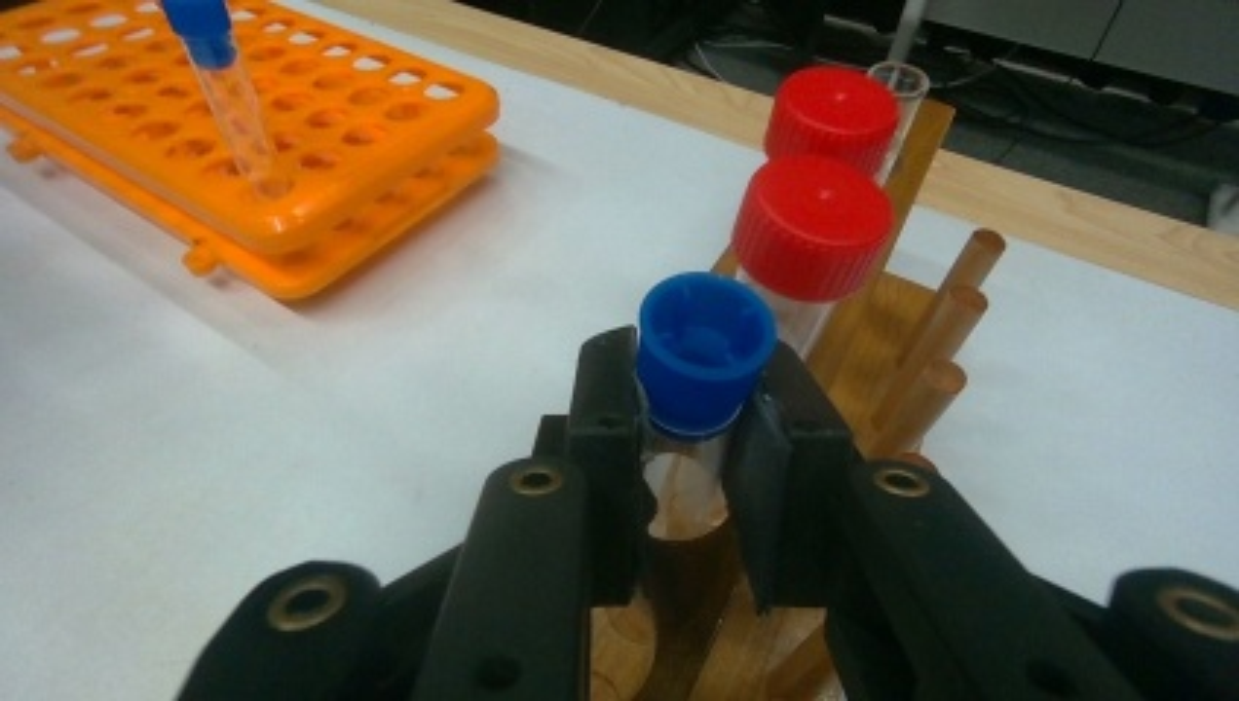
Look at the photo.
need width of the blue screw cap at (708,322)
1.6 centimeters.
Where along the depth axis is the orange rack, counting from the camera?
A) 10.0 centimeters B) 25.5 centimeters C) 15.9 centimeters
B)
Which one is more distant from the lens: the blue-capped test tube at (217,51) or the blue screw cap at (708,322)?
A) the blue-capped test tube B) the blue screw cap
A)
